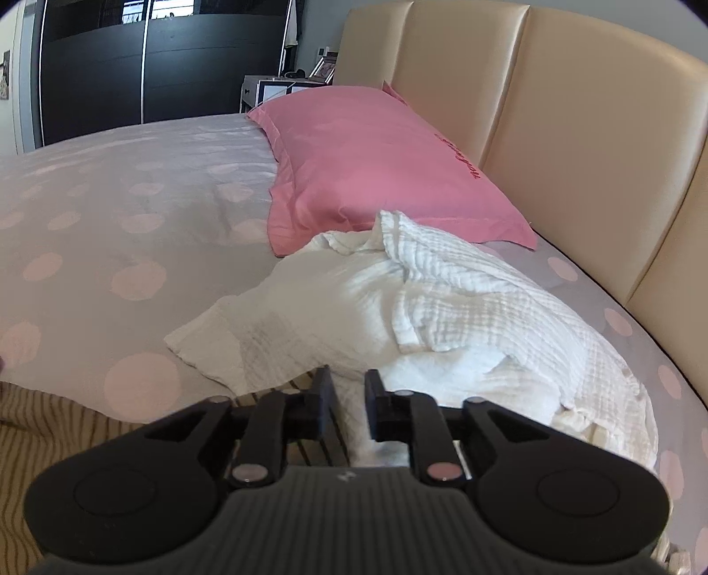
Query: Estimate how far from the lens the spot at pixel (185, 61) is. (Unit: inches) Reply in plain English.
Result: I'd estimate 56.7 in.
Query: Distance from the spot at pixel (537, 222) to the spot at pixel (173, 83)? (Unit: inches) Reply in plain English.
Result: It's about 83.4 in.
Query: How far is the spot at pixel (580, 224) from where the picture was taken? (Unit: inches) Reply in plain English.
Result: I'd say 21.2 in.
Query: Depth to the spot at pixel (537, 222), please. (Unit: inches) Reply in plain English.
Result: Around 24.9 in.
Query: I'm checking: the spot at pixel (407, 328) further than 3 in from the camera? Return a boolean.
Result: True
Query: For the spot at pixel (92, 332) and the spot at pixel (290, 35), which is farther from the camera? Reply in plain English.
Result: The spot at pixel (290, 35) is more distant.
